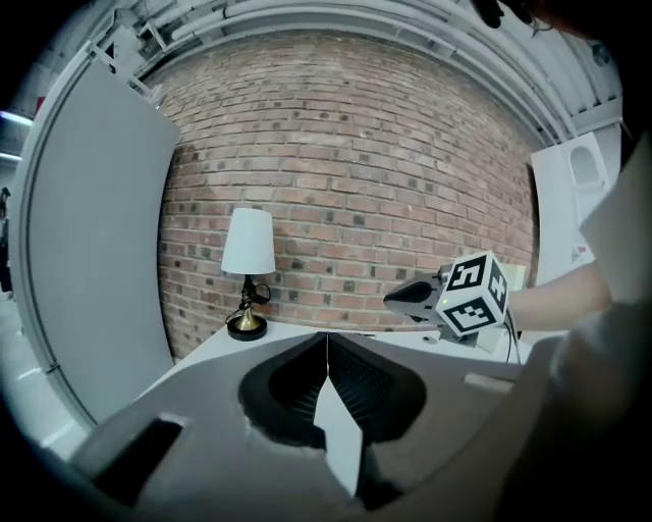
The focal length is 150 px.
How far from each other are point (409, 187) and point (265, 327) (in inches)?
28.19

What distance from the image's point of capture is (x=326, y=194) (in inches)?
20.00

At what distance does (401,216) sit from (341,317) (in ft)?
1.426

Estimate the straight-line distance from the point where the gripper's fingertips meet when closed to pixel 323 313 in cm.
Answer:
46.0

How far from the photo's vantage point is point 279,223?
51.4cm

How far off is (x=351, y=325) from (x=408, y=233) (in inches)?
15.89

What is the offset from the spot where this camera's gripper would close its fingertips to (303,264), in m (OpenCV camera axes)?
(-0.088, -0.034, 0.418)

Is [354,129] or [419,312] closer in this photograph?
[419,312]

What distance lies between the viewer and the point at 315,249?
0.523m

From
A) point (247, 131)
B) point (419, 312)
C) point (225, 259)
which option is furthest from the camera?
point (247, 131)

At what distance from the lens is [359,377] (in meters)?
0.071

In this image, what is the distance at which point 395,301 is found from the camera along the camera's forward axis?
0.260 metres

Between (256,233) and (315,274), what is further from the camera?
(315,274)

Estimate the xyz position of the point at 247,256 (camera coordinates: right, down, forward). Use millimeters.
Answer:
(-203, -7, 371)

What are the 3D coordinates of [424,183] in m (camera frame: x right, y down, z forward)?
(0.389, -0.301, 0.513)

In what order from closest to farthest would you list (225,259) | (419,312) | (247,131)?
(419,312) < (225,259) < (247,131)

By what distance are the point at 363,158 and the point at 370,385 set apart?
627 millimetres

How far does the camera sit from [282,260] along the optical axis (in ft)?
1.725

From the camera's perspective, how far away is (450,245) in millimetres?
536

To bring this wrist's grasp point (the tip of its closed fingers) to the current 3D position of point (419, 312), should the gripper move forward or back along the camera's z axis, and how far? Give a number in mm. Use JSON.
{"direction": "forward", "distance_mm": 101}

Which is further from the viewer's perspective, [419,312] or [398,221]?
[398,221]

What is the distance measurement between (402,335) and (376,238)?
0.391m

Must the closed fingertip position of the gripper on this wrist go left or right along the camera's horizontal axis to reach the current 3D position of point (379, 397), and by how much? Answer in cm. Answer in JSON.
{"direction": "right", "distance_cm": 1.7}

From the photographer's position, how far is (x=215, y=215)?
50.4cm

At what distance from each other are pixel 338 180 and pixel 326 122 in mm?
260

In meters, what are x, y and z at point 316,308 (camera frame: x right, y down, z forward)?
(-0.035, 0.180, 0.543)

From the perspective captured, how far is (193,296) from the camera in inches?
20.94
